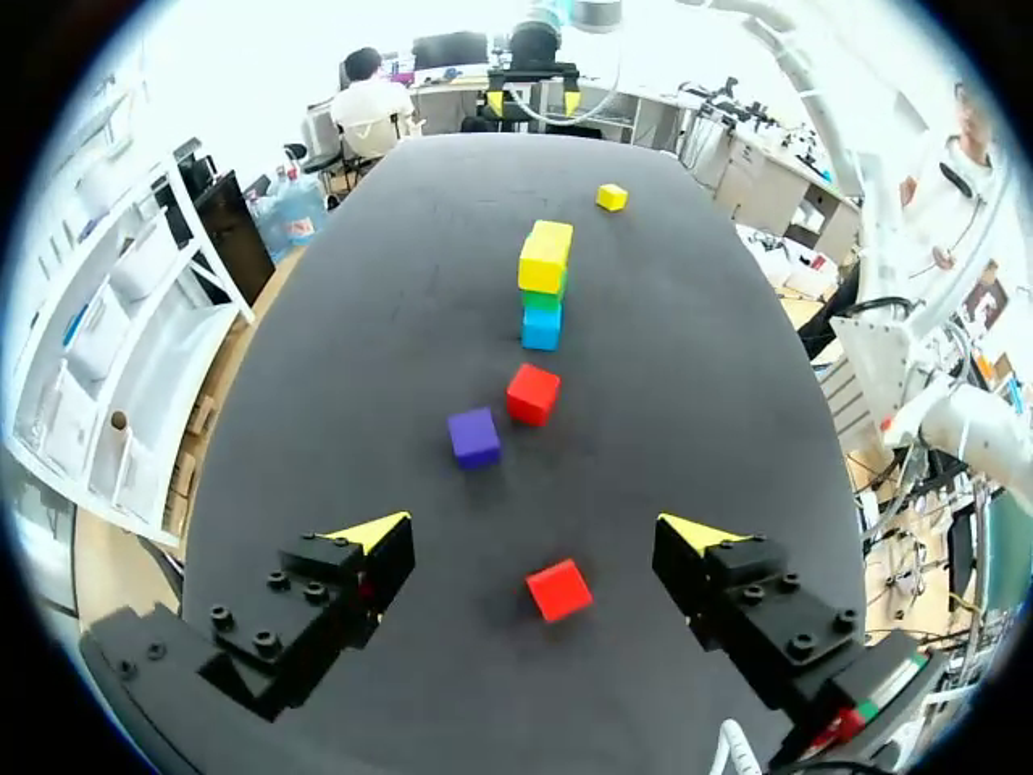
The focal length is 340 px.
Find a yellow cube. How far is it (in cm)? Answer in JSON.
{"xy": [546, 246], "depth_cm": 24.2}
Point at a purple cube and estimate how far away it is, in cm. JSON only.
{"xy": [475, 439], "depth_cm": 22.3}
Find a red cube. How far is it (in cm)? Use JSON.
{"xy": [533, 391], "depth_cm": 24.5}
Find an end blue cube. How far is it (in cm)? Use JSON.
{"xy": [543, 323], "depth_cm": 27.8}
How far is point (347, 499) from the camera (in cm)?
22.1
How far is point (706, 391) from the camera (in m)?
0.29
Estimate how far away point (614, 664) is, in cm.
17.1
